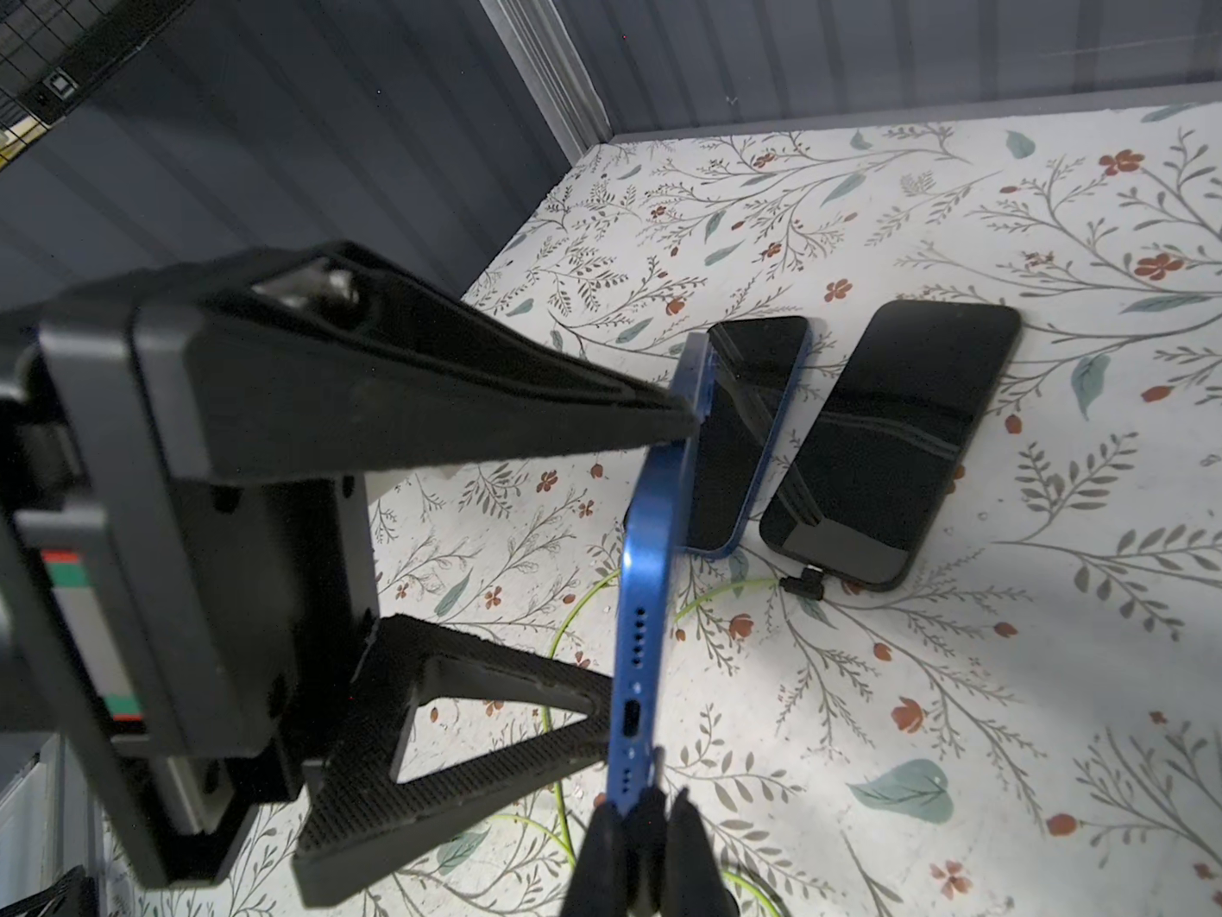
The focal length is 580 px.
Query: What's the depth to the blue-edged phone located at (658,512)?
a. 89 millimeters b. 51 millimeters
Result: a.
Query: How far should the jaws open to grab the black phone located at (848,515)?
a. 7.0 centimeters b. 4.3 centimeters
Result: a.
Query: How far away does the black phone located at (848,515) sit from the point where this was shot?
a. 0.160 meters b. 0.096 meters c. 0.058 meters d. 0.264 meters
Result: d.
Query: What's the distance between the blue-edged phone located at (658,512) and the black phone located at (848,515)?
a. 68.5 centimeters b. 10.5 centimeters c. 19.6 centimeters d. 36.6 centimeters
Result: c.
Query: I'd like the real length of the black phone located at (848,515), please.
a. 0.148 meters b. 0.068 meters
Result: a.
